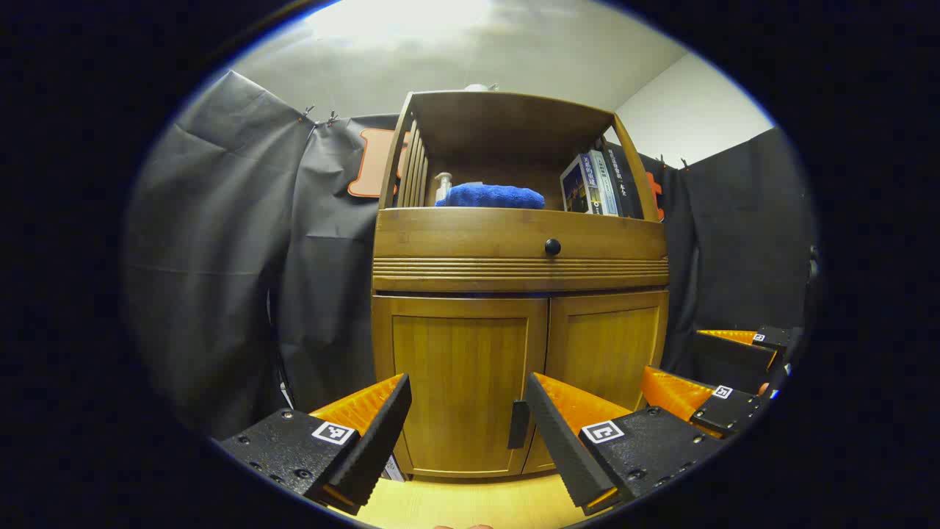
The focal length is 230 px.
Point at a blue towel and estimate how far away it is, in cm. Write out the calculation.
Pixel: (474, 195)
Edge pixels: (447, 194), (544, 197)
Apparent size = √((544 − 447)² + (197 − 194)²) = 97 px
Physical size ≈ 17.0 cm
Distance from the camera = focal length × physical size / apparent size = 230 × 17.0 / 97 = 40.3 cm
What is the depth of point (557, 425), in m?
0.078
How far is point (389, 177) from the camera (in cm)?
38.9
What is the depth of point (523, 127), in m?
0.560
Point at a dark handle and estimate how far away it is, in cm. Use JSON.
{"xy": [520, 408], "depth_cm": 31.1}
